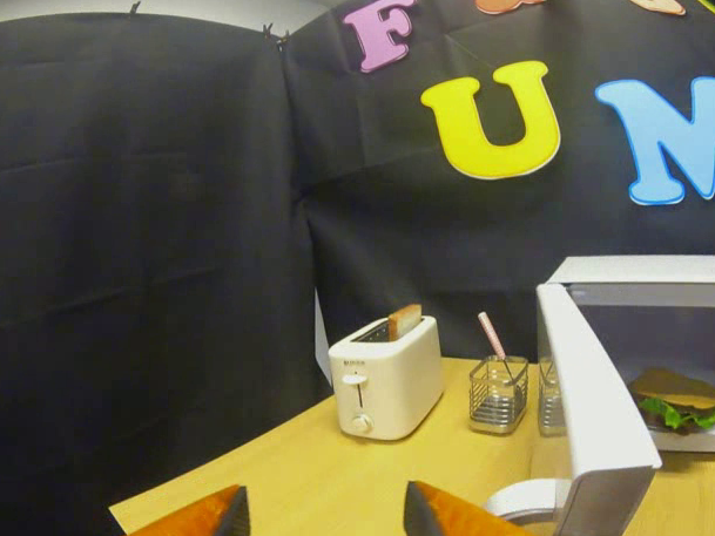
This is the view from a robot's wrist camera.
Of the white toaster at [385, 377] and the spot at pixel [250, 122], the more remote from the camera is the spot at pixel [250, 122].
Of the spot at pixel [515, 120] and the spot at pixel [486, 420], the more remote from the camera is the spot at pixel [515, 120].
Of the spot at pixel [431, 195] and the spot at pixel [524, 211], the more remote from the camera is the spot at pixel [431, 195].
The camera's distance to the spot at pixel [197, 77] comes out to 84.4 centimeters.
